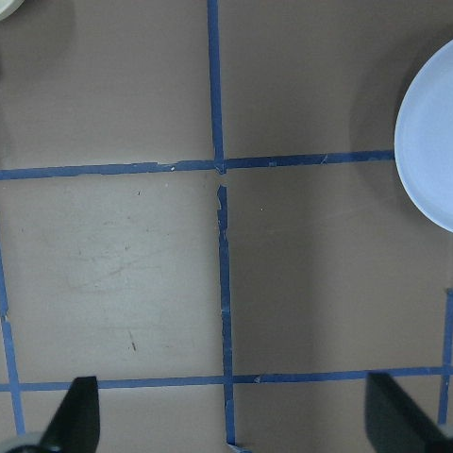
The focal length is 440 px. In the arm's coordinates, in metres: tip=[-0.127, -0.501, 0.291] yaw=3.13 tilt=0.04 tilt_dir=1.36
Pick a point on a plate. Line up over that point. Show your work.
Plate: pixel (444, 129)
Where the gripper would land: (210, 238)
Error right in the picture ≈ 0.232 m
Error up in the picture ≈ 0.104 m
Picture right, in the arm's axes = (cos(yaw), sin(yaw)) = (cos(3.13), sin(3.13)) = (-1.000, 0.012)
Picture up, in the arm's axes = (-sin(yaw), cos(yaw)) = (-0.012, -1.000)
Move = error right · picture right + error up · picture up = 0.232 · (-1.000, 0.012) + 0.104 · (-0.012, -1.000) = (-0.233, -0.101) m
New position = tip + move = (-0.127, -0.501) + (-0.233, -0.101) = (-0.360, -0.602) m
Distance to move = √((-0.233)² + (-0.101)²) = 0.254 m
Lined up before moving (within 0.02 m)? 0.254 ≥ 0.02, so no
